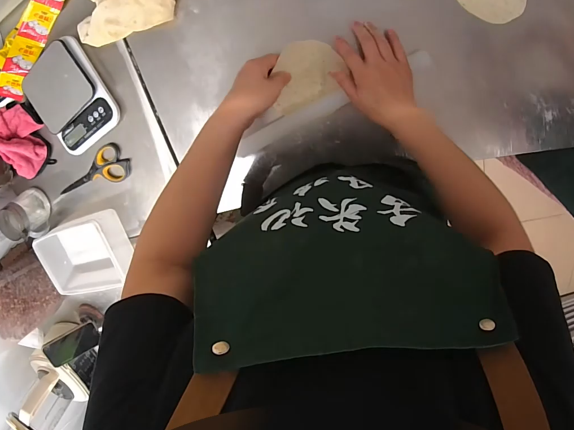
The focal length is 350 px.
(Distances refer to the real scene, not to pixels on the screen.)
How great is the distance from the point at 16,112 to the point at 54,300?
0.445 m

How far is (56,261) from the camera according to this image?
65.2 centimetres

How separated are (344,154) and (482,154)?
23.0cm

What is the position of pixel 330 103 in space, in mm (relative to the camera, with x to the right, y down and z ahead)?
(67, -166, 491)

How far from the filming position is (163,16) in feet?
1.385

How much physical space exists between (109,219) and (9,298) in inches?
11.46

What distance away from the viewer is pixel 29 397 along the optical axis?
0.576m

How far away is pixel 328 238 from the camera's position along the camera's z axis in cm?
28.5

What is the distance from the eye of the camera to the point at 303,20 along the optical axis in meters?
0.443

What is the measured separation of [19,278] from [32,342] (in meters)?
0.232

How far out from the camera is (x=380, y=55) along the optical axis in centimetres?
41.3

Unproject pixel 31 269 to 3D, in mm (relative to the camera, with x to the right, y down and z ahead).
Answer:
(-567, 108, 613)

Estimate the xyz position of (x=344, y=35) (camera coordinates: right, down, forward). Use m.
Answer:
(0.087, -0.257, 0.442)

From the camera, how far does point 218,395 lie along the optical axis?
0.200 m

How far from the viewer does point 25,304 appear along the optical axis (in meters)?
0.573

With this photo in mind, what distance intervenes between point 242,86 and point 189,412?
350 mm

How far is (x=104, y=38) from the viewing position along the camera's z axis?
445 millimetres

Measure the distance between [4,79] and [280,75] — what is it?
0.510 metres
